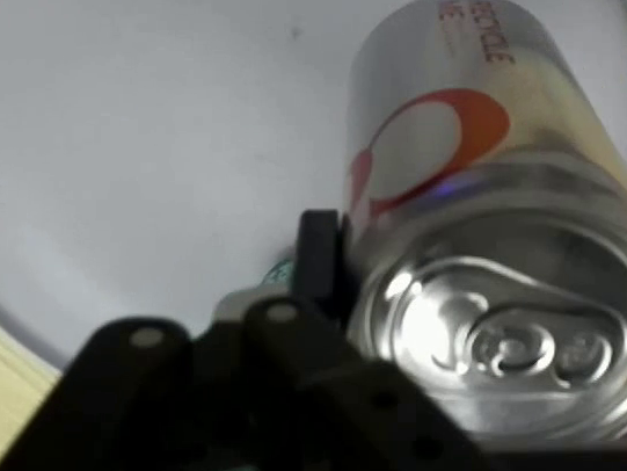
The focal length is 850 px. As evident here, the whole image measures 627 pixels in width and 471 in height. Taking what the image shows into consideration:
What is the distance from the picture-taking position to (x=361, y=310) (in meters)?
0.141

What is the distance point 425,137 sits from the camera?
15.4 centimetres

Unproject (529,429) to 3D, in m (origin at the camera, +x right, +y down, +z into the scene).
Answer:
(0.037, 0.033, 0.146)

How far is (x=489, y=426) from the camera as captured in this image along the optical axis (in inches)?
5.75

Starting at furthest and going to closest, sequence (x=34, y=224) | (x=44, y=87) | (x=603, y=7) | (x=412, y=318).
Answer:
1. (x=34, y=224)
2. (x=44, y=87)
3. (x=603, y=7)
4. (x=412, y=318)

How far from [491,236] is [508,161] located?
0.015 meters

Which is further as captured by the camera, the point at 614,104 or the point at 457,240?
the point at 614,104

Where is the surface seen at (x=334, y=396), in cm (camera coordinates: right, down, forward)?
(0.2, 1.7, 9.4)

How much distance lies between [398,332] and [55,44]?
0.629 feet

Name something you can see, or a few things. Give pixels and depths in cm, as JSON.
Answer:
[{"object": "round grey plate", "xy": [138, 56], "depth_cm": 28.1}]

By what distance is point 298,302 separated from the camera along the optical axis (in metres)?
0.123

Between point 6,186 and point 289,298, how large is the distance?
0.730ft

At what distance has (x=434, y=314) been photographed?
0.458 ft

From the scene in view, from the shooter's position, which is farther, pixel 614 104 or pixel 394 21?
pixel 614 104

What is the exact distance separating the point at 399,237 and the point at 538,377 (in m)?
0.033

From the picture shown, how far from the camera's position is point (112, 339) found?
0.116 m

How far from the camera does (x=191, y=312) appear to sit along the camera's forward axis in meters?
0.337

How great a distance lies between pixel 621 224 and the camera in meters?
0.131
